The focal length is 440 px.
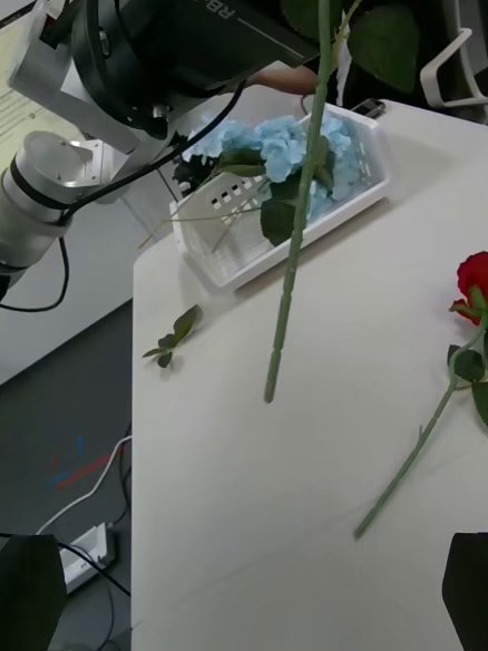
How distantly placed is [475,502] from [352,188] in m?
0.568

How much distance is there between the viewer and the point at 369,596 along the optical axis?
0.343m

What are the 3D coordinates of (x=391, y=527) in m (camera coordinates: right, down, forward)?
(0.126, 0.173, 0.371)

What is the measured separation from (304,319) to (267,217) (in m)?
0.221

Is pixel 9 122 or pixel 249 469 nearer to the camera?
pixel 249 469

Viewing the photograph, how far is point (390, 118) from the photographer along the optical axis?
93.3cm

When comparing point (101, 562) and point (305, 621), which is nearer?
point (305, 621)

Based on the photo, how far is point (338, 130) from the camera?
0.730 meters

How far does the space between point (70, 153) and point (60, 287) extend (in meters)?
2.451

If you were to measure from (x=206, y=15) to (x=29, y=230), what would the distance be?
0.918ft

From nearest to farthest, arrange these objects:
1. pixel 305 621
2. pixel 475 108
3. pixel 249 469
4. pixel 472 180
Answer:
1. pixel 305 621
2. pixel 249 469
3. pixel 472 180
4. pixel 475 108

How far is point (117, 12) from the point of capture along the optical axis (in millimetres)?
237

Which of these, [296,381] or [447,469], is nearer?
[447,469]

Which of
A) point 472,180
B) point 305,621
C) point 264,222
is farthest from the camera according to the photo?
point 264,222

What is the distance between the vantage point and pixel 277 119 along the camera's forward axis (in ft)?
2.632

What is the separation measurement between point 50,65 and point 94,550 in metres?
1.531

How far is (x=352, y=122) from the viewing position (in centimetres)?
71.5

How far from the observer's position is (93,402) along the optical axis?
7.348ft

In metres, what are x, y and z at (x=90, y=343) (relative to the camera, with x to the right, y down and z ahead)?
(-0.954, 0.115, 2.725)

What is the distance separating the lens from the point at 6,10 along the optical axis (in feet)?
5.819

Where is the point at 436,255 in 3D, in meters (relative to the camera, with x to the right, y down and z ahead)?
(0.252, -0.091, 0.572)

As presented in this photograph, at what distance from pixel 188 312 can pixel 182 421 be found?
9.36 inches

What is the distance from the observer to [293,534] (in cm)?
41.1
